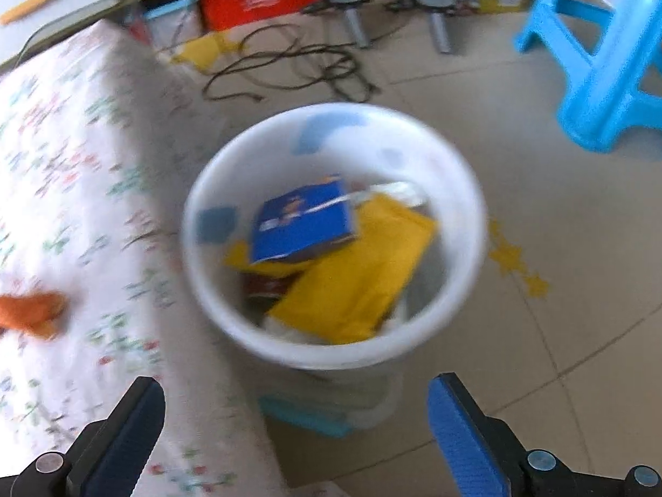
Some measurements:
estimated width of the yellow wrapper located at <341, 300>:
5 centimetres
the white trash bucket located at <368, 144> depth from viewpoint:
27 centimetres
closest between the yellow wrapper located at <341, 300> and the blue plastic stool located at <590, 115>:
the yellow wrapper
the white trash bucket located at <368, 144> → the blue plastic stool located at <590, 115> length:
57 centimetres
